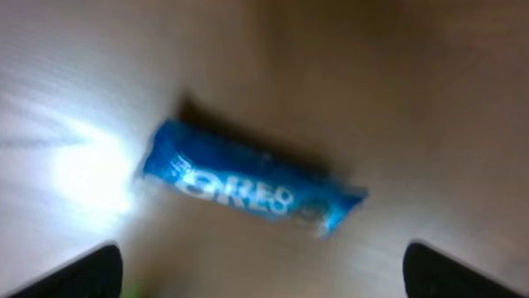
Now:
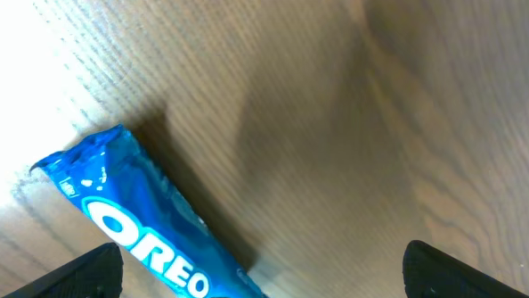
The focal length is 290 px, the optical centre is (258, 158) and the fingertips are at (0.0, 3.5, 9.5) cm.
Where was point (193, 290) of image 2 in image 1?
[282, 200]
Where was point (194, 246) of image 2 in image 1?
[265, 171]
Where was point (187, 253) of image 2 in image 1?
[263, 177]
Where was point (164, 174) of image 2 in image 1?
[216, 134]
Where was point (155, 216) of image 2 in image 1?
[225, 163]
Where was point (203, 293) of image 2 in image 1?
[290, 201]
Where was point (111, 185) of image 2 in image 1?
[185, 157]
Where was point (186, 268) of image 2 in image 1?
[267, 188]
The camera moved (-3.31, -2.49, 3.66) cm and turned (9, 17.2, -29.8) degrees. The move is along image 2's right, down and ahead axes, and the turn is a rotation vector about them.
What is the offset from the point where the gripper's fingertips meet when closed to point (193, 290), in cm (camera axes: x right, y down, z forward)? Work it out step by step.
In image 1: (282, 200)
Lens distortion: small
Corrected for the turn = (282, 200) rotated by (-9, -17.2, 29.8) degrees = (159, 232)
Shift in y = 232 - 290 = -58 px
Pixels from centre = 232 - 158 = 74 px
Depth = (focal length * move down - pixels from centre * move ahead) / shift = (290 * (-2.49) - 74 * 3.66) / (-58) = (-722.1 - 270.84) / (-58) = -992.94 / (-58) = 17.1 cm
Right of the camera = (x - centre x) * depth / focal length = (193 - 258) * 17.1 / 290 = -3.8 cm
Down from the camera = (y - centre y) * depth / focal length = (290 - 158) * 17.1 / 290 = 7.8 cm
From the fingertips = (right, down, depth) - fingertips = (-3.8, 7.8, 17.1) - (0.0, 3.5, 9.5) = (-3.8, 4.3, 7.6) cm
Would closing now pinch that exact spot? no
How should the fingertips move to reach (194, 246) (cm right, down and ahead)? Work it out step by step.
In image 1: (265, 171)
Lens distortion: small
Corrected for the turn = (265, 171) rotated by (-9, -17.2, 29.8) degrees = (159, 196)
Shift in y = 196 - 246 = -50 px
Pixels from centre = 196 - 158 = 38 px
Depth = (focal length * move down - pixels from centre * move ahead) / shift = (290 * (-2.49) - 38 * 3.66) / (-50) = (-722.1 - 139.08) / (-50) = -861.18 / (-50) = 17.2 cm
Right of the camera = (x - centre x) * depth / focal length = (194 - 258) * 17.2 / 290 = -3.8 cm
Down from the camera = (y - centre y) * depth / focal length = (246 - 158) * 17.2 / 290 = 5.2 cm
From the fingertips = (right, down, depth) - fingertips = (-3.8, 5.2, 17.2) - (0.0, 3.5, 9.5) = (-3.8, 1.7, 7.7) cm
Would closing now pinch that exact spot? no
